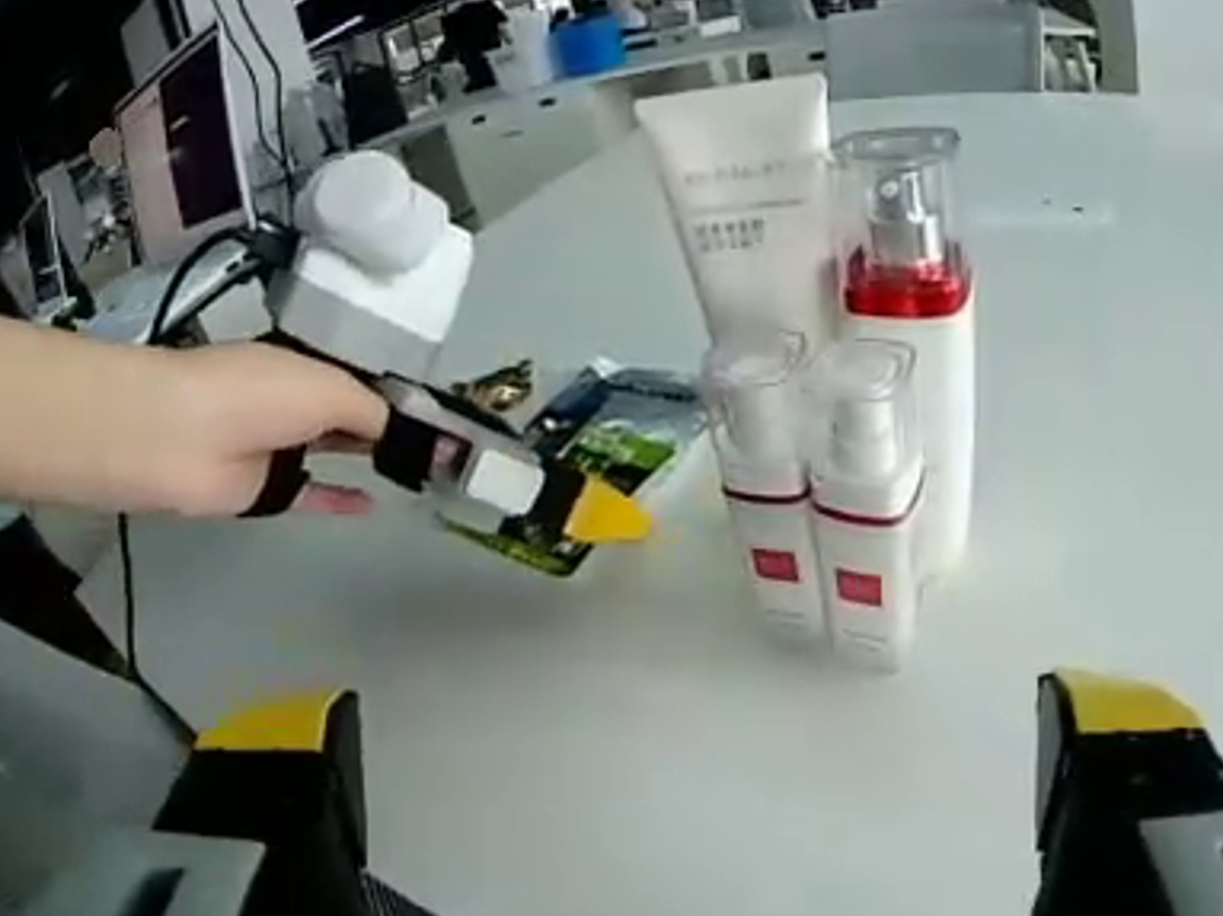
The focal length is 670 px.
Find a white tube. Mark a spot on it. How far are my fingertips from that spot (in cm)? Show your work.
Where the fingertips would meet: at (754, 665), depth ≈ 12.8 cm
White tube: at (742, 154), depth ≈ 19.3 cm
Forward = object depth - fingertip depth = 19.3 - 12.8 = 6.5 cm
Right of the fingertips ≈ 0.2 cm
Down from the fingertips ≈ -12.6 cm
Distance = sqrt(forward^2 + right^2 + down^2) = sqrt(6.5^2 + 0.2^2 + (-12.6)^2) = 14.2 cm
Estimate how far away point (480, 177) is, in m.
2.936
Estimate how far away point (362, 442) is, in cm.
23.5
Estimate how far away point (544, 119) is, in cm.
263.8
